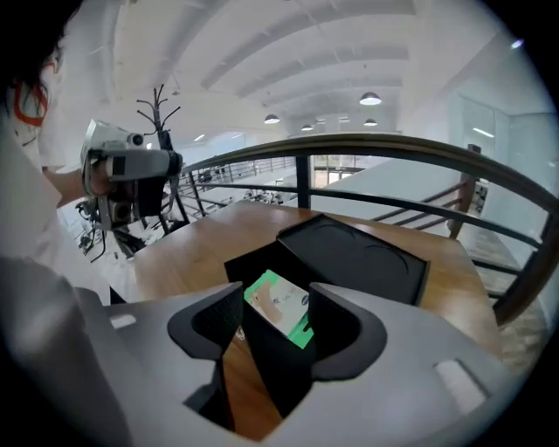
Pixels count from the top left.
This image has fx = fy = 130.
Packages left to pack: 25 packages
Query: Has the small green package seen at column 284, row 315 got more than 1 foot of space between it and the camera?
Result: nope
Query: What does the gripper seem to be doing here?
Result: It seems to be picking up or placing a small green and white package at a black box.
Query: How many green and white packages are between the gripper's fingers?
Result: One
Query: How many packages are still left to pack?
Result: 25 packages
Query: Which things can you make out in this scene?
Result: Black box, green and white package, wooden table, railing, coat rack, ceiling lamps, gripper
Query: What distance separates the black container seen at column 358, row 254 from the camera? (Unit: feet)
Result: 0.6 feet
